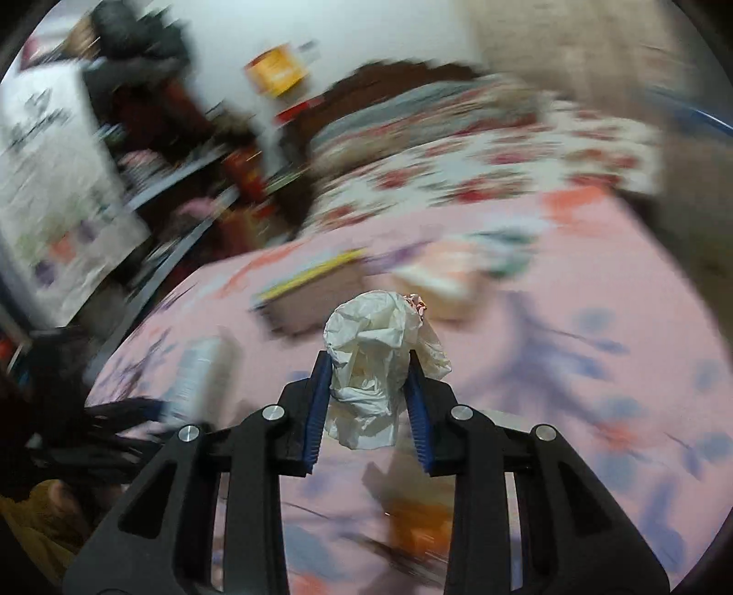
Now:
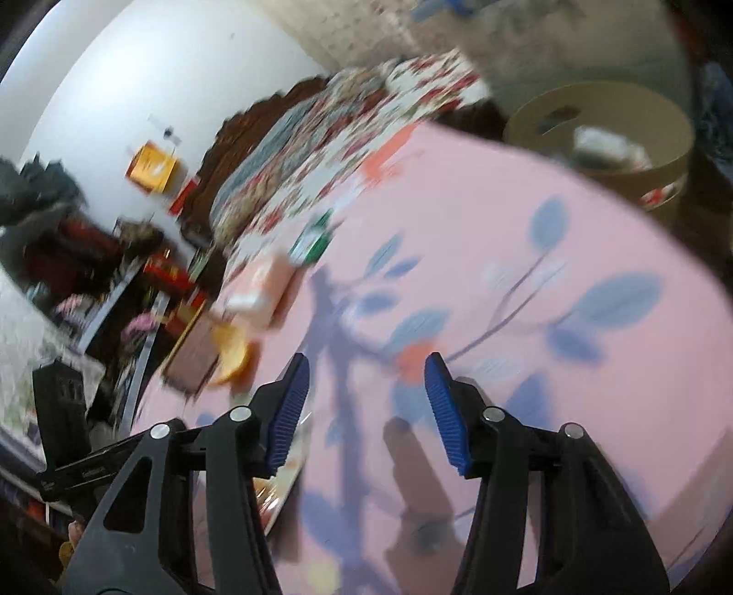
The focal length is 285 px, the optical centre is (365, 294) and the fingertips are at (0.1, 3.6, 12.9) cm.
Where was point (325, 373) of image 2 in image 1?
[530, 410]
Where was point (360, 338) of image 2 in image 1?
[573, 393]
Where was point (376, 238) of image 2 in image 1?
[587, 300]
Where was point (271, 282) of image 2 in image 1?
[475, 280]
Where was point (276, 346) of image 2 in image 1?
[456, 348]
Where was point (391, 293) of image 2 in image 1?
[602, 365]
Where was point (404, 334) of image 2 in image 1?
[614, 410]
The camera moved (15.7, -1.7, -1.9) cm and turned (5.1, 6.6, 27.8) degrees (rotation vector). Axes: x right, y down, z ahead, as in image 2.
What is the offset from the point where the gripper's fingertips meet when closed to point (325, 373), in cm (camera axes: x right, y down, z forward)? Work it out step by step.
In image 1: (530, 410)
Lens distortion: too large to triangulate
Depth by eye ≈ 19.1 cm
Right of the camera ≈ -2.8 cm
Down from the camera ≈ 5.5 cm
Offset = (right, down, depth) − fingertips = (-2.8, 5.5, 19.1) − (0.1, 3.6, 12.9) = (-2.9, 1.9, 6.2) cm
Would closing now pinch that exact spot? no
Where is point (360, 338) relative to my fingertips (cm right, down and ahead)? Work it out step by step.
In image 1: (573, 393)
Lens distortion: too large to triangulate
Depth by eye ≈ 18.9 cm
Right of the camera = (x − centre x) × depth ÷ focal length = (360 − 365) × 18.9 ÷ 285 = -0.3 cm
Down from the camera = (y − centre y) × depth ÷ focal length = (338 − 294) × 18.9 ÷ 285 = 2.9 cm
Offset = (right, down, depth) − fingertips = (-0.3, 2.9, 18.9) − (0.1, 3.6, 12.9) = (-0.4, -0.7, 6.0) cm
Would closing now pinch that exact spot? no
